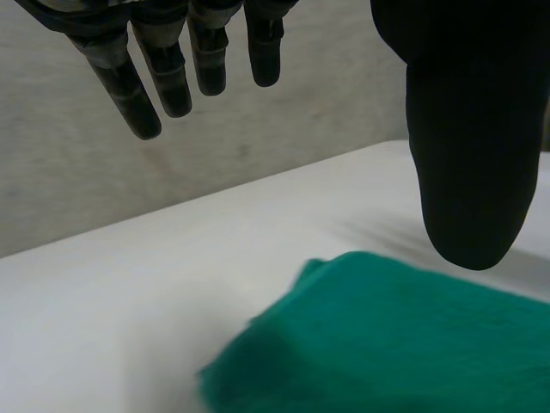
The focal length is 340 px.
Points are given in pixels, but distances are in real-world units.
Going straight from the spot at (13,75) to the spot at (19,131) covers eight centimetres.
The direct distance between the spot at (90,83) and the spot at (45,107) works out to eight centimetres.
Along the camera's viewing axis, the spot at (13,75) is fifty-two centimetres out.
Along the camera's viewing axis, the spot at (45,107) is fifty-five centimetres out.
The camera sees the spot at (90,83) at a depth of fifty-seven centimetres.
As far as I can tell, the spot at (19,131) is fifty-four centimetres from the camera.
